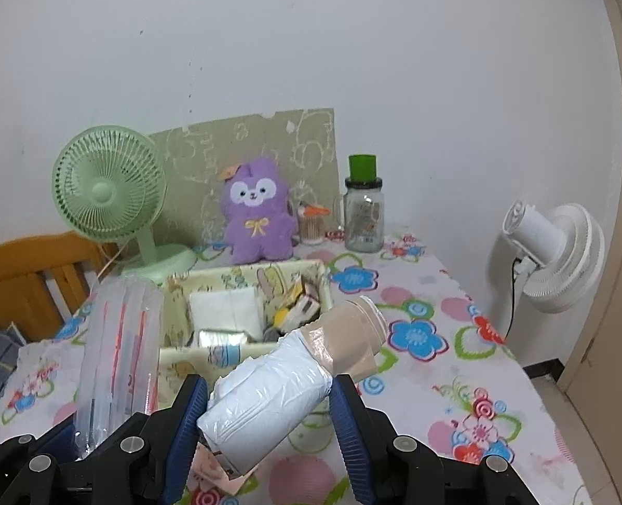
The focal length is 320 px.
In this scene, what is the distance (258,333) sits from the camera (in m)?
0.370

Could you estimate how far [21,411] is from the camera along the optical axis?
26.2 centimetres

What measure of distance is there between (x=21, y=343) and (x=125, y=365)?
1034mm

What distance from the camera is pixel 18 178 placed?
58.7 cm

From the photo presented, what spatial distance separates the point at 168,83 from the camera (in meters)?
0.587

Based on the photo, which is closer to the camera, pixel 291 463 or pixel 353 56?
pixel 291 463

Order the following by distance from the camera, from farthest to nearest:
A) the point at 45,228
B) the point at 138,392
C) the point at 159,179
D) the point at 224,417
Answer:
the point at 45,228, the point at 159,179, the point at 138,392, the point at 224,417

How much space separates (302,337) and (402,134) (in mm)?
677

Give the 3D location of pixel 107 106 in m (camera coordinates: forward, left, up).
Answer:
(0.579, 0.449, 0.363)

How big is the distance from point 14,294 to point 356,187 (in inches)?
41.12

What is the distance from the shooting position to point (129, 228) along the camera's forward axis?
50.4cm

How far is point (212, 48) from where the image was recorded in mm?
568

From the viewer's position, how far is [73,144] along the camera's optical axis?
15.96 inches

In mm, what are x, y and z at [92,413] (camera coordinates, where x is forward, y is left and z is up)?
(111, 103, -74)

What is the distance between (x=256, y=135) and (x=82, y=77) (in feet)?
1.512

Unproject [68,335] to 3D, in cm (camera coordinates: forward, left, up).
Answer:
(42.8, 42.1, -13.1)

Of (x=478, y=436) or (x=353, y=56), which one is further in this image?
(x=353, y=56)

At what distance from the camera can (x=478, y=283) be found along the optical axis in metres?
0.866

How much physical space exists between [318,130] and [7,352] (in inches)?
42.77

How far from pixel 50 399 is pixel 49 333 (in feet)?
2.248

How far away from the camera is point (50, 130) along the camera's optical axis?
1.852 feet

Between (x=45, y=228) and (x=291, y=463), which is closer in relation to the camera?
(x=291, y=463)

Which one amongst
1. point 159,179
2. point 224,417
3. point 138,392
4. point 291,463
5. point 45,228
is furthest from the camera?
point 45,228
